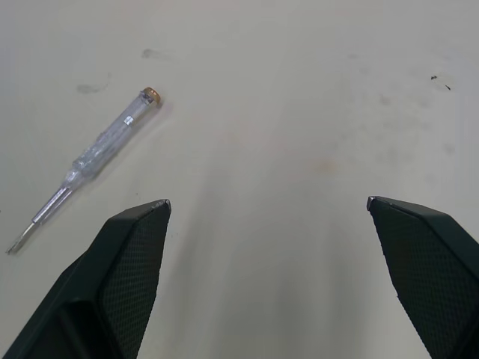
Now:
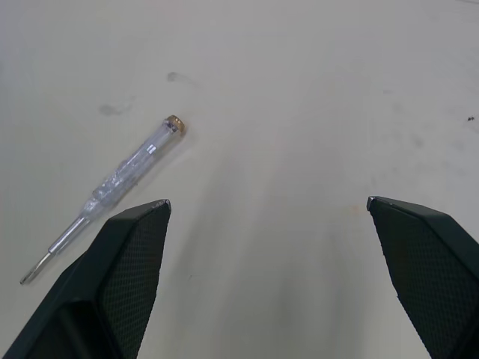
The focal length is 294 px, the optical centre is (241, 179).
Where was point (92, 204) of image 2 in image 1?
[73, 174]
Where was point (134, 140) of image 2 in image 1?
[112, 114]
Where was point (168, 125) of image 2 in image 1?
[144, 96]
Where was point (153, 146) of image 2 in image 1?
[131, 118]
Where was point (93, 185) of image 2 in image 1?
[73, 156]
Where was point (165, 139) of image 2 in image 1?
[142, 110]
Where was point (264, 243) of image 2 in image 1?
[241, 200]
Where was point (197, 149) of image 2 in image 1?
[174, 118]
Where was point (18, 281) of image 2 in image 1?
[4, 252]
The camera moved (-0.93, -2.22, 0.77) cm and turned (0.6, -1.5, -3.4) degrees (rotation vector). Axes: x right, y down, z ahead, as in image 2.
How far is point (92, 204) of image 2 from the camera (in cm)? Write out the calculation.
Match in image 1: (73, 174)
Lens distortion: small
With the camera's turn undone = (73, 174) rotated by (-0.6, 1.5, 3.4) degrees = (84, 168)
Parallax in y = 168 - 204 = -36 px
Pixels from centre = 168 - 179 = -11 px
Depth = (focal length × move down - pixels from centre × move ahead) / parallax = (294 × (-2.22) - (-11) × 0.77) / (-36) = (-652.68 - (-8.47)) / (-36) = -644.21 / (-36) = 17.9 cm
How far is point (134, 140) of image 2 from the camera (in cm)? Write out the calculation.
Match in image 1: (112, 114)
Lens distortion: small
With the camera's turn undone = (112, 114) rotated by (-0.6, 1.5, 3.4) degrees = (125, 111)
Parallax in y = 111 - 140 = -29 px
Pixels from centre = 111 - 179 = -68 px
Depth = (focal length × move down - pixels from centre × move ahead) / parallax = (294 × (-2.22) - (-68) × 0.77) / (-29) = (-652.68 - (-52.36)) / (-29) = -600.32 / (-29) = 20.7 cm
